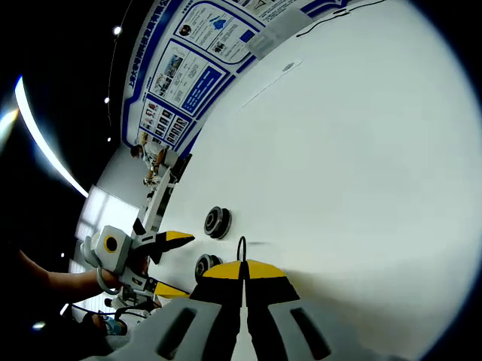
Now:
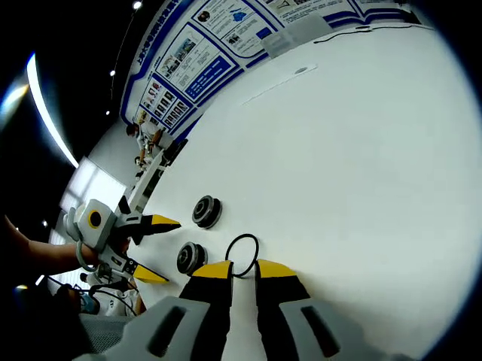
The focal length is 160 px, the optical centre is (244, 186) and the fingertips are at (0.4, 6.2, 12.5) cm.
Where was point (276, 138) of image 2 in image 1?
[274, 139]
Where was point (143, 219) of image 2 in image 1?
[157, 237]
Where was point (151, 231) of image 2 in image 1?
[167, 247]
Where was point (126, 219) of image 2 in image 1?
[141, 240]
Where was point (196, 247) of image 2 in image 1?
[211, 258]
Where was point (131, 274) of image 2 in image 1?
[152, 292]
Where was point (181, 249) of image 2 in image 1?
[198, 262]
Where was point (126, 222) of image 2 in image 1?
[141, 242]
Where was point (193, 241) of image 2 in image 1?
[208, 253]
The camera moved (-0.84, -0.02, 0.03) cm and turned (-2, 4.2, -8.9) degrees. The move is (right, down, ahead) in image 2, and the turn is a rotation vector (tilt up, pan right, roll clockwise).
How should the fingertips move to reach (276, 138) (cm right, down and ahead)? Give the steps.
Same point in image 1: (274, 139)
Lens distortion: small
Without the rotation = (274, 139) rotated by (2, -4.2, 8.9) degrees = (270, 138)
Disparity in x = 270 - 276 = -6 px, too small to triangulate
Estimated depth ≈ 21.1 cm
Right of the camera ≈ 4.5 cm
Down from the camera ≈ -6.7 cm
Offset = (right, down, depth) - fingertips = (4.5, -6.7, 21.1) - (0.4, 6.2, 12.5) = (4.1, -12.9, 8.6) cm
Between the fingers? no
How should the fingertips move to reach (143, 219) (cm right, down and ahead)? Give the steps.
Same point in image 1: (157, 237)
Lens distortion: too large to triangulate
Estimated depth ≈ 21.6 cm
Right of the camera ≈ -16.2 cm
Down from the camera ≈ 5.3 cm
Offset = (right, down, depth) - fingertips = (-16.2, 5.3, 21.6) - (0.4, 6.2, 12.5) = (-16.6, -0.9, 9.1) cm
Between the fingers? no
